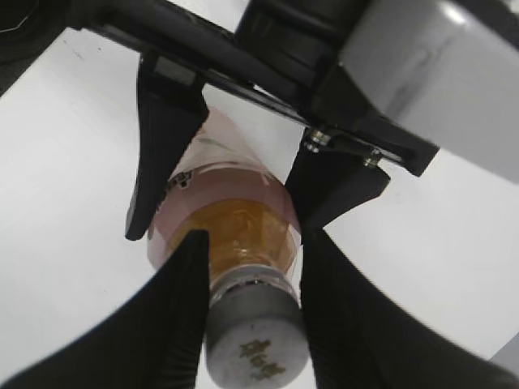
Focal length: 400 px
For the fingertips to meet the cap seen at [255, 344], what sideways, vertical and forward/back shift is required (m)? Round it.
Approximately 0.00m left, 0.00m down and 0.03m back.

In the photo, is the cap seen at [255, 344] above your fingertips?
No.

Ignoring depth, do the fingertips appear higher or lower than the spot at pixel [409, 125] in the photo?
In the photo, the fingertips appear lower than the spot at pixel [409, 125].

